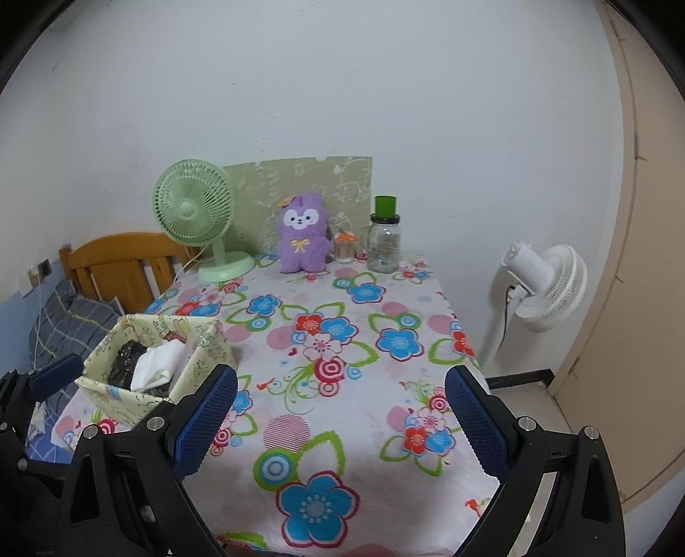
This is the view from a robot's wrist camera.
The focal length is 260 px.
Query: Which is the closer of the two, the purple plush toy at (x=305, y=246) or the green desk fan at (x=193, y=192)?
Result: the green desk fan
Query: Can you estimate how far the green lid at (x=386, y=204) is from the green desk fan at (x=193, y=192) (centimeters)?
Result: approx. 44.0 centimetres
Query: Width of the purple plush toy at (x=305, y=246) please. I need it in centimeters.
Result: approx. 12.3 centimetres
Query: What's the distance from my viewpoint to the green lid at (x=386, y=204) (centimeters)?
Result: approx. 58.1 centimetres
